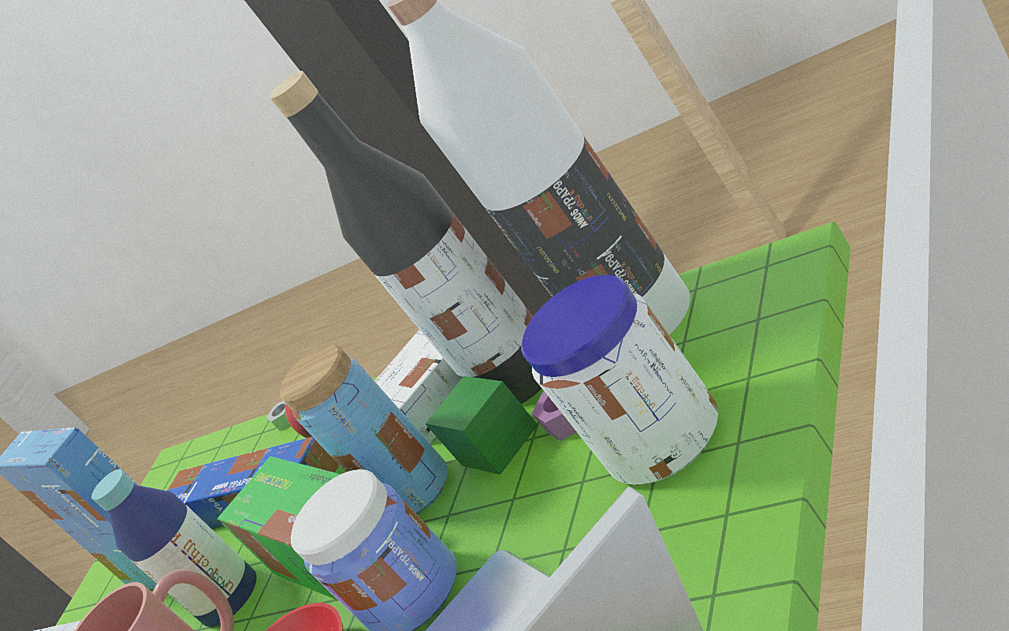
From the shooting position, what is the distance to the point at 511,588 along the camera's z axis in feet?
2.656

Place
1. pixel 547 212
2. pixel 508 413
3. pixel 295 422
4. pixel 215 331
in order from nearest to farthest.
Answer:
pixel 547 212 → pixel 508 413 → pixel 295 422 → pixel 215 331

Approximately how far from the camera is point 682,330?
3.066 feet

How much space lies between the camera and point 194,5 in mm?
3495

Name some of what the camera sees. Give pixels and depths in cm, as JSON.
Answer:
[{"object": "bottle", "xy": [415, 247], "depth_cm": 91.5}]

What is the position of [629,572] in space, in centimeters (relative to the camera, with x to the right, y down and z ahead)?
(5.2, 10.6, 52.3)

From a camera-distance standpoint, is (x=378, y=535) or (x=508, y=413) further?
(x=508, y=413)

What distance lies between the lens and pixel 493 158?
0.857 m

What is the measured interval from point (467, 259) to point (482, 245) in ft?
5.140

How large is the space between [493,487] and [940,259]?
0.463 m

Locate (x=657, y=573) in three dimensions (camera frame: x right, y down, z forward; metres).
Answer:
(0.066, 0.111, 0.543)

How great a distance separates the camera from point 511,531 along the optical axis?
875 millimetres

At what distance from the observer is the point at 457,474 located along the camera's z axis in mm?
967

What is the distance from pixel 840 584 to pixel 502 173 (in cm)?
125.6

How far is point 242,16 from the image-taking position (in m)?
3.485

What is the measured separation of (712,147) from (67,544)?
2257 millimetres

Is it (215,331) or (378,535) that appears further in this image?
(215,331)

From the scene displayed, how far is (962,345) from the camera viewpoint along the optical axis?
522 mm
